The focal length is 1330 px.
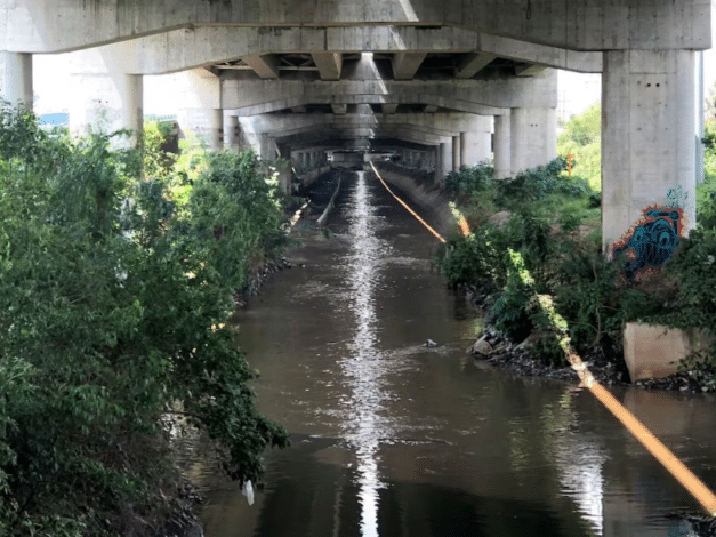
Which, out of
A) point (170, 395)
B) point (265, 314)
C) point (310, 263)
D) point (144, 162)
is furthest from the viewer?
point (310, 263)

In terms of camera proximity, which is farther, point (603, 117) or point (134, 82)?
point (134, 82)

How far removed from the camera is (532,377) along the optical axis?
74.6ft

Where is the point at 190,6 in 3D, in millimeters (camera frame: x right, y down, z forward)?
(-3169, -4949, 25138)

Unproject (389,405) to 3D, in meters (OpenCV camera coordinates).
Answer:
(0.49, 2.08, 20.41)

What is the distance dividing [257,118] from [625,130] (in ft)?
140

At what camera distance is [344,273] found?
39688 millimetres

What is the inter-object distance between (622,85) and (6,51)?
11.5 meters

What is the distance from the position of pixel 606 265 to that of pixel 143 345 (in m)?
13.7

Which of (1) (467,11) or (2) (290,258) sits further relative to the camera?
(2) (290,258)

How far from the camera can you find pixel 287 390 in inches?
851

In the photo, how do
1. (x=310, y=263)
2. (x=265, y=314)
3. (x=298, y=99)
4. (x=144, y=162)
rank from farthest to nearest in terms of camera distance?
(x=298, y=99), (x=310, y=263), (x=265, y=314), (x=144, y=162)

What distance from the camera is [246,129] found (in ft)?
217

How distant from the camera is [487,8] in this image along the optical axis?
25891 mm

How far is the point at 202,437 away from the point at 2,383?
7.96 m

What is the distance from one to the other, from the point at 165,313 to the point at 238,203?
22161 mm

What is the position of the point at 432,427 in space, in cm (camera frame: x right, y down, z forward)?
(105, 225, 1890)

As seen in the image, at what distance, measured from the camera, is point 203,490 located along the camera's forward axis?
15.4m

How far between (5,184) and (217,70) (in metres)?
38.0

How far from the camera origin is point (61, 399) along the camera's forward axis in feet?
33.5

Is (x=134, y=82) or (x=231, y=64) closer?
(x=134, y=82)

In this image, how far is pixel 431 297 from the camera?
33769 millimetres

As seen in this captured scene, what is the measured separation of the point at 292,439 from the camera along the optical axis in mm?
18141
